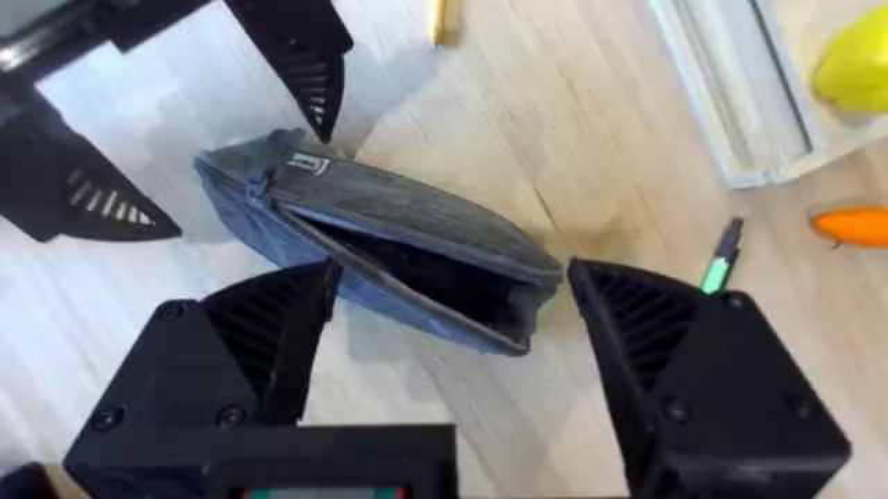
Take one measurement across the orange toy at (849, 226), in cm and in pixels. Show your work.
Real size ~ 2.5 cm
Edge pixels: (849, 208), (849, 243)
Size in pixels = 243 - 208 = 35 px
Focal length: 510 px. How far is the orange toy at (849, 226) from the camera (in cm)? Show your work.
Distance = focal length * real size / size in pixels = 510 * 2.5 / 35 = 36.4 cm
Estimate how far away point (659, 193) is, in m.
0.38
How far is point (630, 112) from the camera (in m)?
0.38
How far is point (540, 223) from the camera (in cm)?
37.6
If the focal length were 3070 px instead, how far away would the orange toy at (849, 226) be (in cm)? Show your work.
Distance = focal length * real size / size in pixels = 3070 * 2.5 / 35 = 219.3 cm
